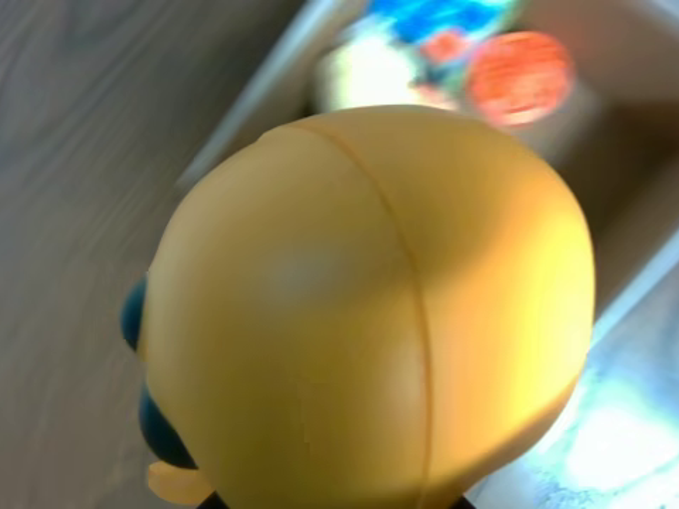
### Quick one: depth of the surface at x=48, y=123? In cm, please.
Roughly 34.9 cm.

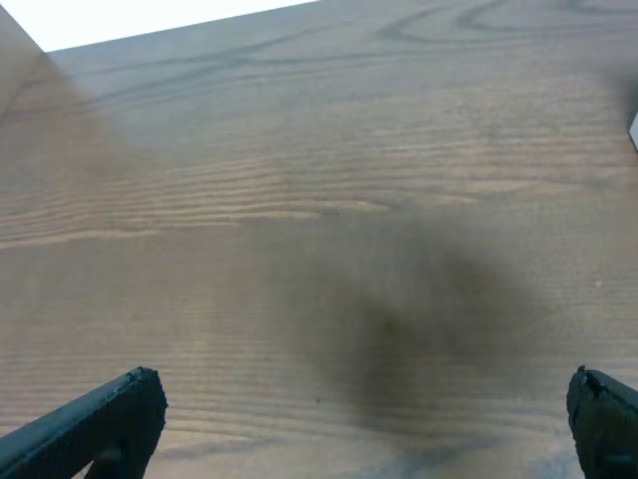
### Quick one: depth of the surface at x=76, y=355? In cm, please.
Roughly 37.7 cm.

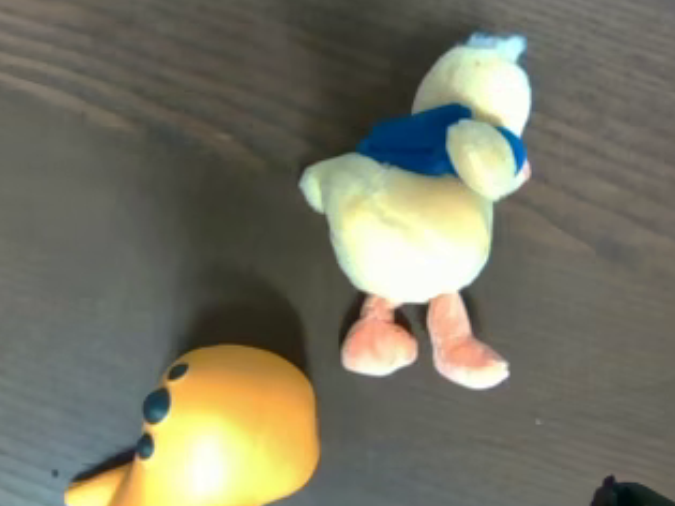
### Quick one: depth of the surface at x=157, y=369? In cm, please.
Roughly 29.8 cm.

